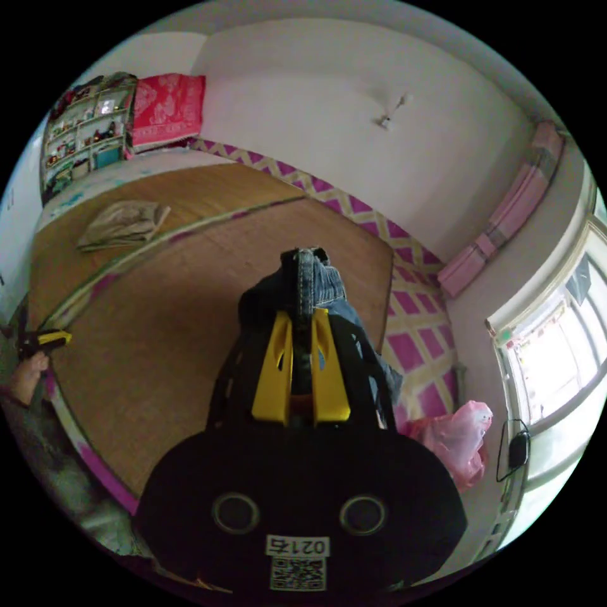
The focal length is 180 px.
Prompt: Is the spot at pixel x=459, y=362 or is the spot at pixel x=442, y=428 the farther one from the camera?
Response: That's the spot at pixel x=459, y=362.

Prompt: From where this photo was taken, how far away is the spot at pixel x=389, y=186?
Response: Approximately 1.370 m.

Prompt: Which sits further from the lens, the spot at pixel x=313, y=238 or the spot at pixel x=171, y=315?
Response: The spot at pixel x=313, y=238, I'd say.

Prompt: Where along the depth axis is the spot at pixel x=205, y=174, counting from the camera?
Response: I'd estimate 1.181 m.

